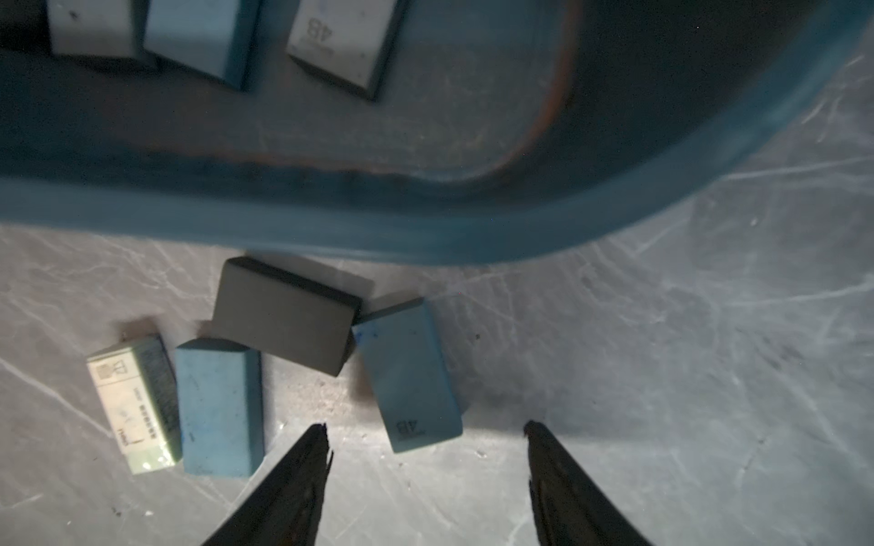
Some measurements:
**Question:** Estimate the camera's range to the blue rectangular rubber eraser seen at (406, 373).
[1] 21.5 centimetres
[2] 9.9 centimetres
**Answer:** [2] 9.9 centimetres

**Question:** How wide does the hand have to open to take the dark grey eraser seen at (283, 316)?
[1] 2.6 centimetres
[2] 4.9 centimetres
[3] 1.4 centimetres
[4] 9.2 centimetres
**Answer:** [1] 2.6 centimetres

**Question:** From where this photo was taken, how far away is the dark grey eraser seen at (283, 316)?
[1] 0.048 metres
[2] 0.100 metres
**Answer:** [2] 0.100 metres

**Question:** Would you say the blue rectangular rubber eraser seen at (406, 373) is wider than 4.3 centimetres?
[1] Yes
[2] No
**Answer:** [2] No

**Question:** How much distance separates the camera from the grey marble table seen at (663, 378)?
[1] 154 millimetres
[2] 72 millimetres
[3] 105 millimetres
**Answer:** [3] 105 millimetres

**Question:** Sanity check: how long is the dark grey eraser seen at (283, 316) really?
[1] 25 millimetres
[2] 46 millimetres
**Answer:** [2] 46 millimetres

